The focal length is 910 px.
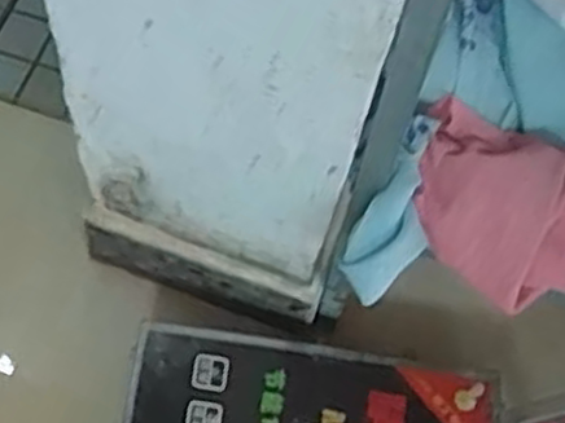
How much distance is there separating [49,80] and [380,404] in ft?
2.13

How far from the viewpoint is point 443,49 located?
78.7 centimetres

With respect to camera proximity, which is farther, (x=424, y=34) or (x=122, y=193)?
(x=122, y=193)

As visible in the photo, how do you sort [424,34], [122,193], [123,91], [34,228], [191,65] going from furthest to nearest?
[34,228]
[122,193]
[123,91]
[191,65]
[424,34]

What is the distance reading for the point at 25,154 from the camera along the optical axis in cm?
122.0

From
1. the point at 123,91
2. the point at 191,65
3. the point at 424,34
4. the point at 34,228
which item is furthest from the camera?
the point at 34,228

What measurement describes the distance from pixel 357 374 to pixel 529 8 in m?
0.44

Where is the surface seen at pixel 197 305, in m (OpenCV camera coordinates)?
(-0.108, 0.120, 1.159)

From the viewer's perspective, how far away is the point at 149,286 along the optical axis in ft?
3.85

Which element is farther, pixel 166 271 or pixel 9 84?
pixel 9 84

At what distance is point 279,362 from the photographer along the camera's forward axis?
1012 mm

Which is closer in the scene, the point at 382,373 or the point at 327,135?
the point at 327,135

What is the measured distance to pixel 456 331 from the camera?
1143 mm

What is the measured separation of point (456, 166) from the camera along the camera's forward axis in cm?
76.0

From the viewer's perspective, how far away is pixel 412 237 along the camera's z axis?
0.78m

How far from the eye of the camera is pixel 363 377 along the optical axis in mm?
1015

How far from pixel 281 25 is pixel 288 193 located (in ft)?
0.85

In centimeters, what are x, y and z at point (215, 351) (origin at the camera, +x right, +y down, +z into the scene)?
(-7.4, 15.4, 101.0)

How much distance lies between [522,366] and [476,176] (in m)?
0.45

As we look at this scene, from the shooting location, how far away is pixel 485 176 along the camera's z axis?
75.6cm

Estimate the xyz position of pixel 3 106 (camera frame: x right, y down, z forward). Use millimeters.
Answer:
(-388, -145, 1229)

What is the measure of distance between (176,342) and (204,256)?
0.10m

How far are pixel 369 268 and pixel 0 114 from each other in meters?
0.67
